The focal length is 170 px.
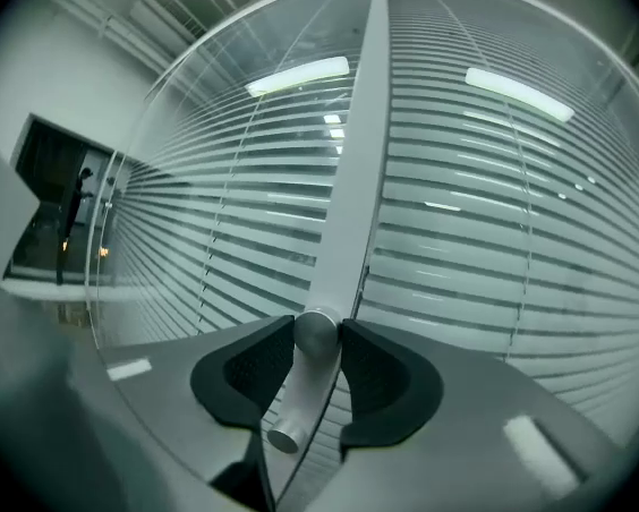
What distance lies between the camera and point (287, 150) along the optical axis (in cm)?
17.5

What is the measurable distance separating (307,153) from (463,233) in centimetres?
16.9

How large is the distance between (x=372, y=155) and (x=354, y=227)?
0.178ft

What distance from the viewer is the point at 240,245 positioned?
0.19 meters

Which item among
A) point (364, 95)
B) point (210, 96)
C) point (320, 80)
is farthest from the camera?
point (210, 96)

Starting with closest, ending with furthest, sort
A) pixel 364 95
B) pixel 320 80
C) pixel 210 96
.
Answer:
1. pixel 364 95
2. pixel 320 80
3. pixel 210 96

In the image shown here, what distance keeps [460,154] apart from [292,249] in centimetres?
18.2

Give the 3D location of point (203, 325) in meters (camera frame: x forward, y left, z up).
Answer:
(0.200, 0.156, -0.096)

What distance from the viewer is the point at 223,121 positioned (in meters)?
0.23

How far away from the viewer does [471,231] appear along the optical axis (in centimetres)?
11.0

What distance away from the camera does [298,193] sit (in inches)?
6.52

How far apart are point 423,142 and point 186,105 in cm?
61.1

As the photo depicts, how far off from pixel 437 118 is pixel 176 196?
410mm

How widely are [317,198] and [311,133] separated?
0.09m

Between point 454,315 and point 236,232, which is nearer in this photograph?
point 454,315

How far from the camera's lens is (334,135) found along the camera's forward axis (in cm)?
15.6

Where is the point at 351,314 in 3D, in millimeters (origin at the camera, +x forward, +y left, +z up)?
(110, -21, -39)

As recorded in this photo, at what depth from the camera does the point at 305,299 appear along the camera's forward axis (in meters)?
0.15

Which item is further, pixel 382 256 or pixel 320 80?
pixel 320 80

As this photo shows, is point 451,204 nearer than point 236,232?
Yes

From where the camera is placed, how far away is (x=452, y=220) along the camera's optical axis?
0.378 feet

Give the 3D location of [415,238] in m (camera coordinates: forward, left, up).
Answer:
(0.126, -0.077, 0.013)

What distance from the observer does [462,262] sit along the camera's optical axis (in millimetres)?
113
